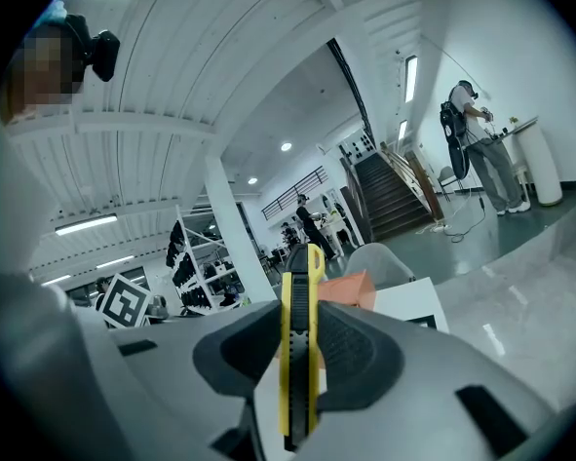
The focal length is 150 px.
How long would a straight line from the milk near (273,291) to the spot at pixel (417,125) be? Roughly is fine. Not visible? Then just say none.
none
Point to the yellow-and-black utility knife. Not visible? Then just say none.
(300,306)
